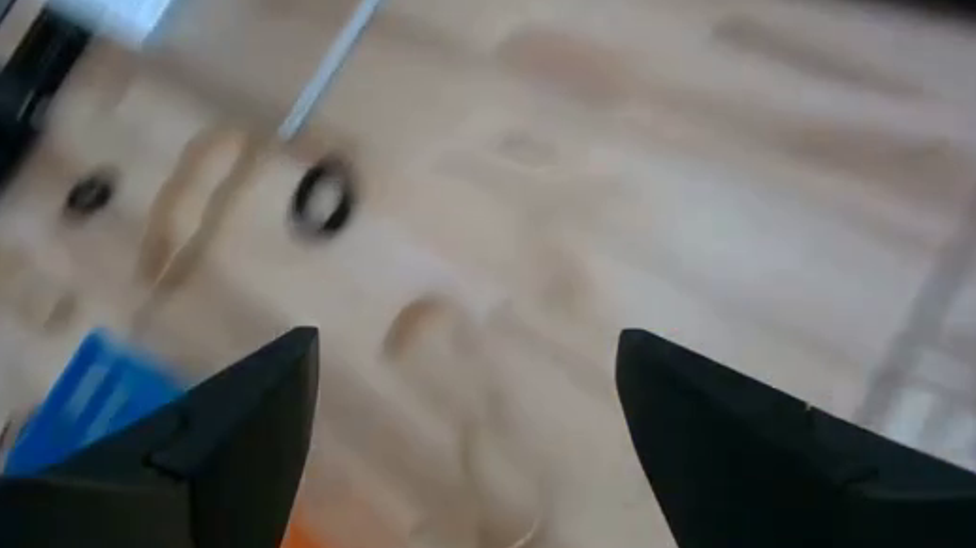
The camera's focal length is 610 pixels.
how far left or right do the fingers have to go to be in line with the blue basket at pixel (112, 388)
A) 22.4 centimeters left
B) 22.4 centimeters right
A)
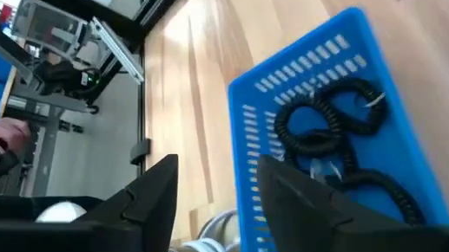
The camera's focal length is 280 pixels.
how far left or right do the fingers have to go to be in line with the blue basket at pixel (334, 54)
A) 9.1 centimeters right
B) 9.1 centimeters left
A)
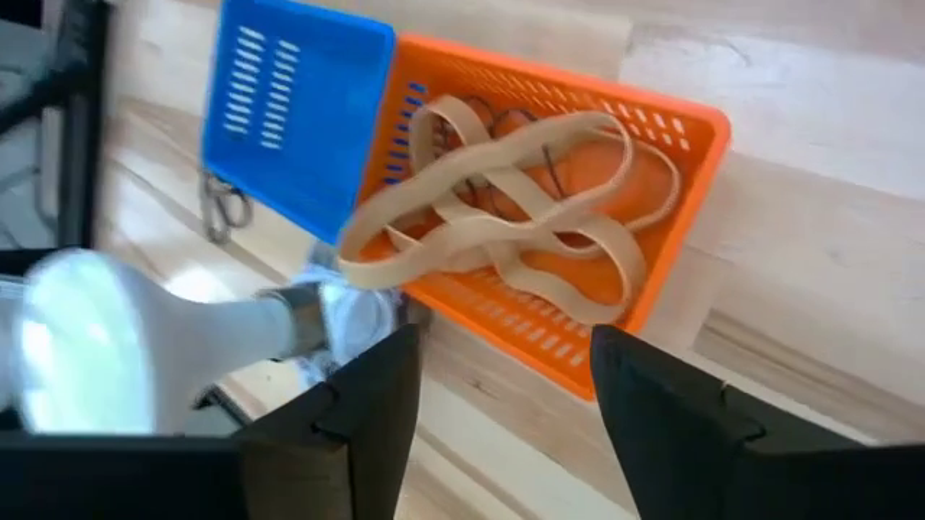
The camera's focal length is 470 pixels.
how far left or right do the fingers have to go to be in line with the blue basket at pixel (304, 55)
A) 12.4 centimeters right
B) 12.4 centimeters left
B)
